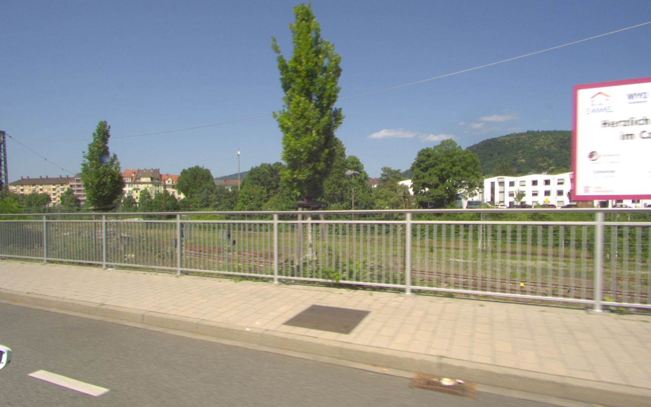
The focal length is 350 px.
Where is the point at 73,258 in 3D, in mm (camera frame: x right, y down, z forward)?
(-7057, 1486, 9852)

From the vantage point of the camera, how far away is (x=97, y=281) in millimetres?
6914

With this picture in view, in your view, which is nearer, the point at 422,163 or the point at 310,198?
the point at 310,198

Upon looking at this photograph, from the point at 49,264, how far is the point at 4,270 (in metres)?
0.92

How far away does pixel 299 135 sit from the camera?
7.26m

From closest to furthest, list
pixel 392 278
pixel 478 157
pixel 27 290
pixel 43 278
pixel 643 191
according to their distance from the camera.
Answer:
pixel 643 191 → pixel 27 290 → pixel 43 278 → pixel 392 278 → pixel 478 157

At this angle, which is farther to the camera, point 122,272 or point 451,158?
point 451,158

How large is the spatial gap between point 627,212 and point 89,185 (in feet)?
40.8

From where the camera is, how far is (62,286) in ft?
21.4

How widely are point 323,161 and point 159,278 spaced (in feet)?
13.3

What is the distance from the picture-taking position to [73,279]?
23.4 ft

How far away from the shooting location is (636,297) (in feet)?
107

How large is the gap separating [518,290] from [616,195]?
35.4 m

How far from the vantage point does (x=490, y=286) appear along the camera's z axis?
121ft

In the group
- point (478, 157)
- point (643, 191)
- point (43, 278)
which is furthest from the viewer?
point (478, 157)

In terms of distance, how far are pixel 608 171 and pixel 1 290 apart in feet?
33.1

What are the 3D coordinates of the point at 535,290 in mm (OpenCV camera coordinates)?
(20909, 8309, 35077)

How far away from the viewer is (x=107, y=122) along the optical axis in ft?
35.5

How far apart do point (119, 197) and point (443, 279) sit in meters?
36.4

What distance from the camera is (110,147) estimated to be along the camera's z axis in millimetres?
10928

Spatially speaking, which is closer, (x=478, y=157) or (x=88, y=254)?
(x=88, y=254)

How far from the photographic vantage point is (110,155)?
11006 millimetres

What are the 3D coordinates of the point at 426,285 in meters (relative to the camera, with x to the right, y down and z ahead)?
(10.80, 8.40, 37.58)
